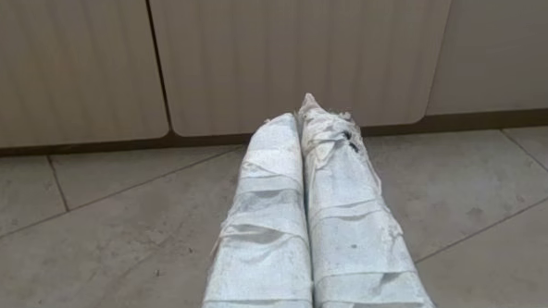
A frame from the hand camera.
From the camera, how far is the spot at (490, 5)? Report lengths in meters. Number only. 0.854
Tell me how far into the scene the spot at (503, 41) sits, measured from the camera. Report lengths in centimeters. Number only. 90.3
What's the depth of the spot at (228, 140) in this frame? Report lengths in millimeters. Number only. 1031
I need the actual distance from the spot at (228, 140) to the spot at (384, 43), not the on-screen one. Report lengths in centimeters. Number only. 32.0
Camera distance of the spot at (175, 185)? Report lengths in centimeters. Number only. 96.8
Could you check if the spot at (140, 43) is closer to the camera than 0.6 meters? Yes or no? no
